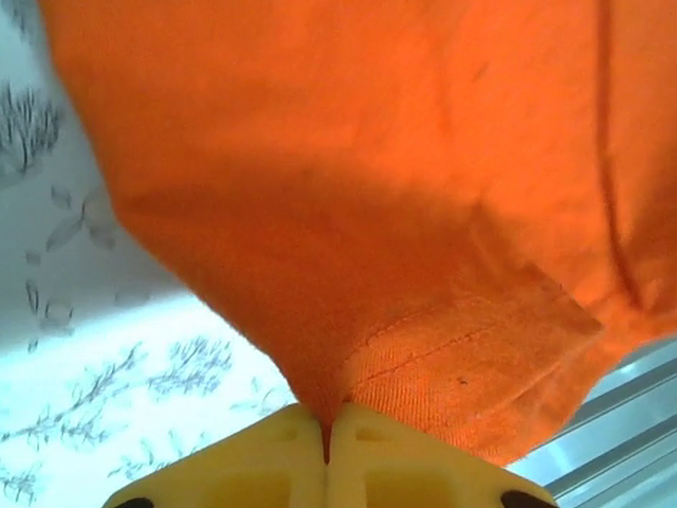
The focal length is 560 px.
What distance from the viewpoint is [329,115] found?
5.72 inches

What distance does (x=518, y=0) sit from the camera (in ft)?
0.53

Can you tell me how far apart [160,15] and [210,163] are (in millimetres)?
35

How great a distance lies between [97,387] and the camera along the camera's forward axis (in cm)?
13.7

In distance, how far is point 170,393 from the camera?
5.75 inches

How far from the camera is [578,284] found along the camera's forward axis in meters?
0.20

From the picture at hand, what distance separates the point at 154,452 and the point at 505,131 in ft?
0.45

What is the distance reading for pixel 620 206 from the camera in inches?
7.99

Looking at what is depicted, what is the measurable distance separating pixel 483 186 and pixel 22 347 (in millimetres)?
133

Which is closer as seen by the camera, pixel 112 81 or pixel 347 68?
pixel 112 81

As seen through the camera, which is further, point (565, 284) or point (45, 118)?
point (565, 284)

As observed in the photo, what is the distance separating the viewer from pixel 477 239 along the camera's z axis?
17.4 centimetres

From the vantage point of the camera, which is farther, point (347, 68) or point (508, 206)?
point (508, 206)

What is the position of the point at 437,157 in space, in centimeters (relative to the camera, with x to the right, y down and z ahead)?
(2.9, -2.8, 16.3)

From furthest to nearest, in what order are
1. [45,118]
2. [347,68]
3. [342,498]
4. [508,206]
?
[508,206] → [347,68] → [45,118] → [342,498]

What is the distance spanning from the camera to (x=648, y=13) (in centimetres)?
18.5

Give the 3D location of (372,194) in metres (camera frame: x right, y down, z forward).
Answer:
(0.009, -0.016, 0.155)

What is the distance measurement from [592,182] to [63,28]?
168 mm

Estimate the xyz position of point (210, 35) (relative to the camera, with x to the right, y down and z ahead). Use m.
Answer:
(-0.030, -0.051, 0.126)

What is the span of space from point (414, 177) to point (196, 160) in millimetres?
64

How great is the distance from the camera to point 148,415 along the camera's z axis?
14.5 centimetres

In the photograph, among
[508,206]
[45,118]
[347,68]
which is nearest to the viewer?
[45,118]

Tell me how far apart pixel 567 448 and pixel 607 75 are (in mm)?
143
